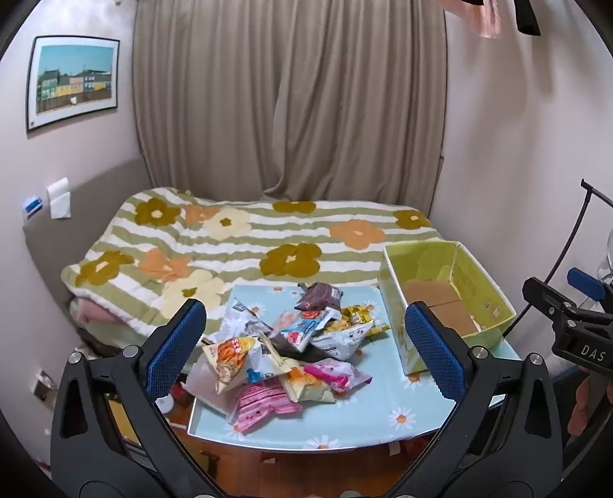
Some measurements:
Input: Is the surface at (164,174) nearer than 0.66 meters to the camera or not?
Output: no
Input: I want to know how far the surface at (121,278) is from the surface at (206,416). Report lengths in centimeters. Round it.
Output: The distance is about 69 centimeters.
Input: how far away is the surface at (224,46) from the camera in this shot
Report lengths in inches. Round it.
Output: Depth: 43 inches.
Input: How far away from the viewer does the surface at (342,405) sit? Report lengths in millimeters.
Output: Around 338 millimeters.
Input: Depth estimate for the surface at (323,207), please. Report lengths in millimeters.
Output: Somewhere near 1455 millimeters.
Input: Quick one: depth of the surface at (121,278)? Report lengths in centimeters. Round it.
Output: I'd estimate 69 centimeters.
